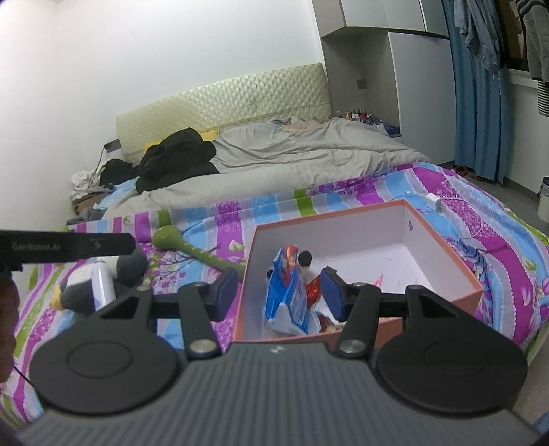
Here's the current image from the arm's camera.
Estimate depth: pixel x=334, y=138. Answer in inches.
48 in.
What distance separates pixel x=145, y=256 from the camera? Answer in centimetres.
65 cm.
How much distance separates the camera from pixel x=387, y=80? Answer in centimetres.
171 cm.
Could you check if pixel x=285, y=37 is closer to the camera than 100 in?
Yes.
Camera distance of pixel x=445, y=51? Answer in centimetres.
153 cm.
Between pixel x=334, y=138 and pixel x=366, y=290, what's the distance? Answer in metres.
1.23 m.
